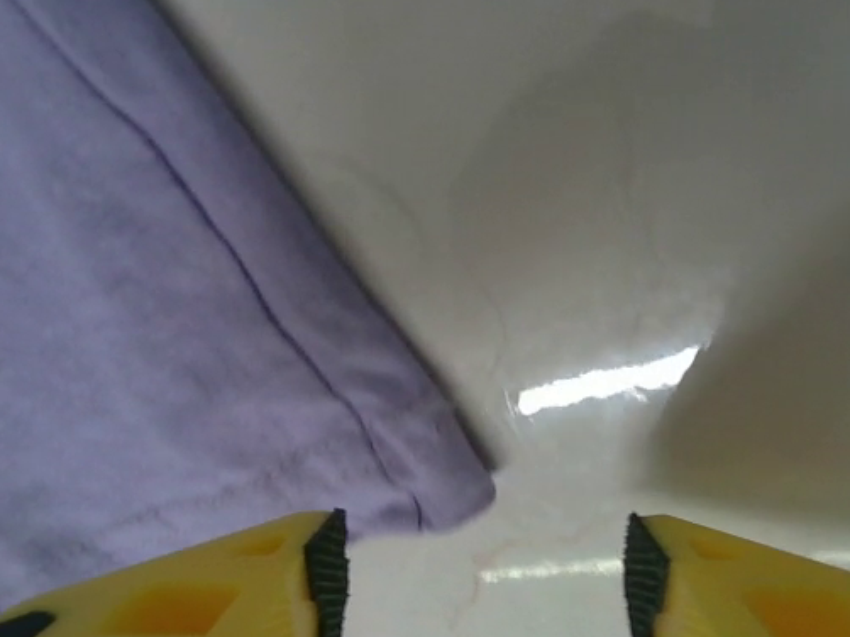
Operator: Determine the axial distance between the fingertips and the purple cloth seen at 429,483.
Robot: ~1.8 cm
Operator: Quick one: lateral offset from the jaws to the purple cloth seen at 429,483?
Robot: left: 1.0 cm
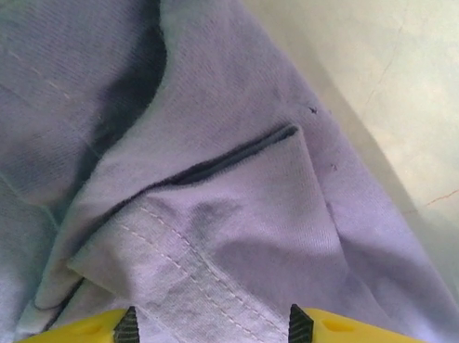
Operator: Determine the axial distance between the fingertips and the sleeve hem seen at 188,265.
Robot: ~0.7 cm
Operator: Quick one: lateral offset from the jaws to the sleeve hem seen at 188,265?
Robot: left: 0.6 cm
